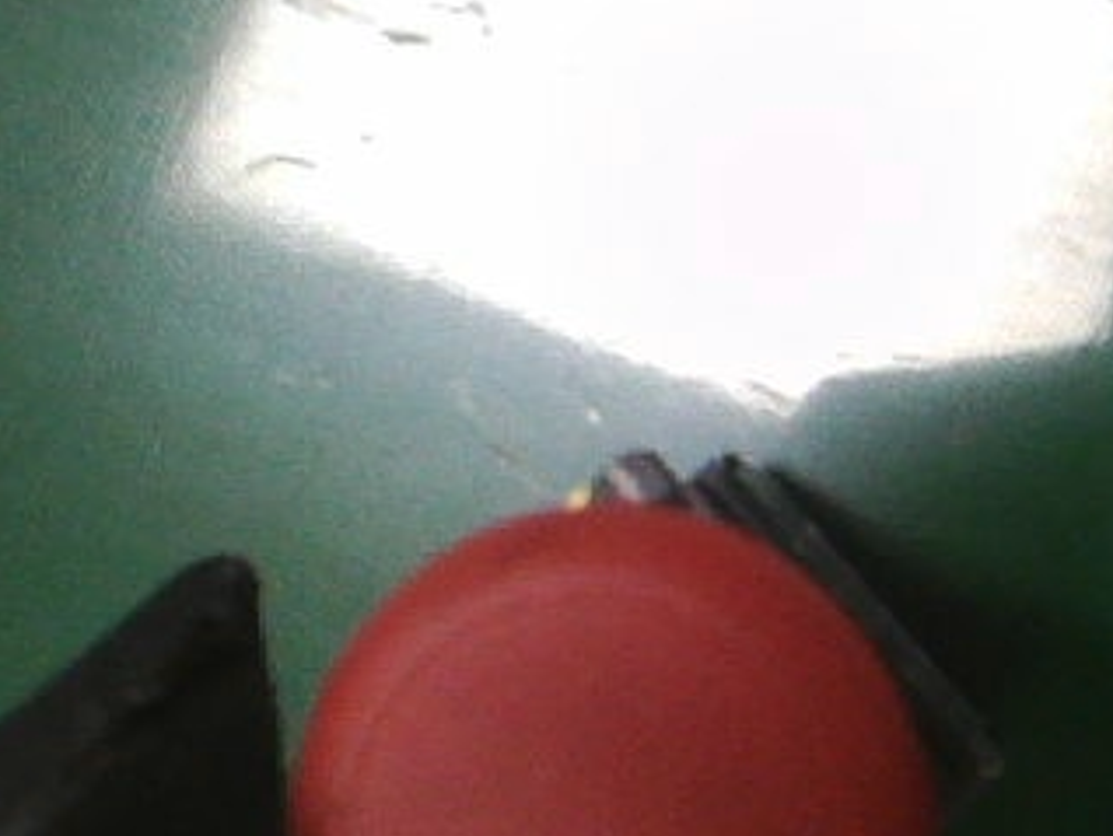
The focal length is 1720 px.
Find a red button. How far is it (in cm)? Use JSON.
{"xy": [617, 834], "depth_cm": 9.5}
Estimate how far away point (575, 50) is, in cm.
18.4
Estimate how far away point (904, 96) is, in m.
0.178
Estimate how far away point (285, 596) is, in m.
0.178
